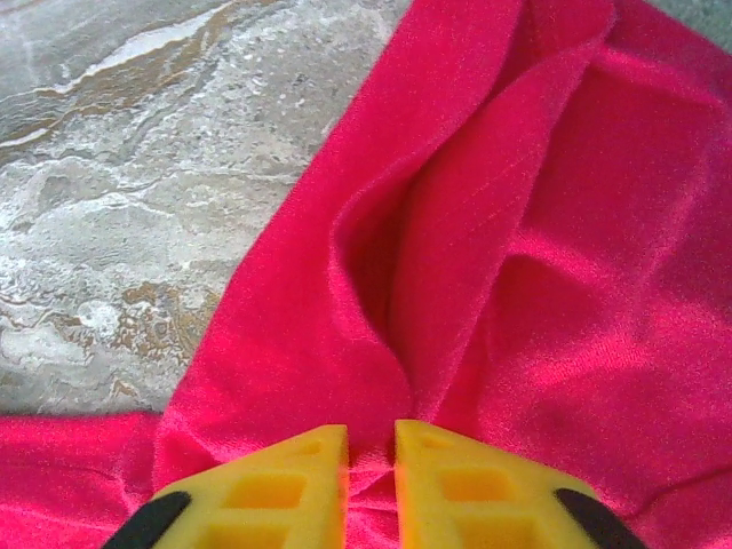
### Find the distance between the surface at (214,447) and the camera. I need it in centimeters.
12 cm

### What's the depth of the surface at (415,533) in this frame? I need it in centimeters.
6 cm

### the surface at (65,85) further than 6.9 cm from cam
yes

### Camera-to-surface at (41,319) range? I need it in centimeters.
16 cm

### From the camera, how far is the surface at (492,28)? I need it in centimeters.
11 cm

